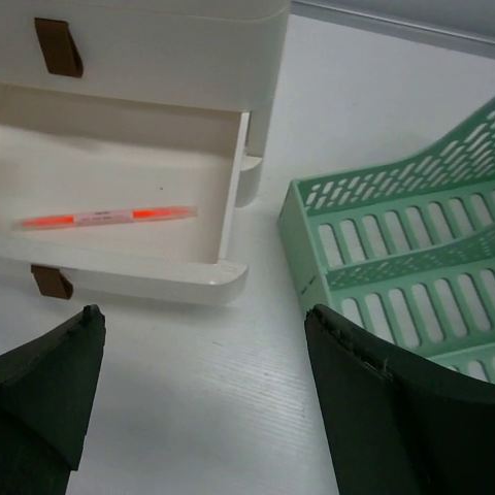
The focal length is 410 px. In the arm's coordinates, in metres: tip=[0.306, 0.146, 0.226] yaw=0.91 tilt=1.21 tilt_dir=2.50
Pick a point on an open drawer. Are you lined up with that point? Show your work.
Open drawer: at (133, 272)
Where the gripper would land if it went straight down: (218, 369)
Gap right in the image ≈ -0.049 m
Gap up in the image ≈ 0.047 m
Image right, in the arm's axes = (cos(yaw), sin(yaw)) = (cos(0.91), sin(0.91)) = (0.614, 0.790)
Image up, in the arm's axes = (-sin(yaw), cos(yaw)) = (-0.790, 0.614)
Move = gap right × image right + gap up × image up = -0.049 × (0.614, 0.790) + 0.047 × (-0.790, 0.614) = (-0.067, -0.010) m
Target = tip + move = (0.306, 0.146) + (-0.067, -0.010) = (0.239, 0.136) m
Length of the move = √((-0.067)² + (-0.010)²) = 0.068 m
Lined up (within 0.02 m)? 0.068 ≥ 0.02, so no
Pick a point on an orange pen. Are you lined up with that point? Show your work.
Orange pen: at (106, 217)
Where the gripper would land if it went straight down: (218, 369)
Gap right in the image ≈ -0.088 m
Gap up in the image ≈ 0.114 m
Image right, in the arm's axes = (cos(yaw), sin(yaw)) = (cos(0.91), sin(0.91)) = (0.614, 0.790)
Image up, in the arm's axes = (-sin(yaw), cos(yaw)) = (-0.790, 0.614)
Move = gap right × image right + gap up × image up = -0.088 × (0.614, 0.790) + 0.114 × (-0.790, 0.614) = (-0.144, 0.000) m
Target = tip + move = (0.306, 0.146) + (-0.144, 0.000) = (0.162, 0.146) m
Length of the move = √((-0.144)² + 0.000²) = 0.144 m
Lined up (within 0.02 m)? 0.144 ≥ 0.02, so no
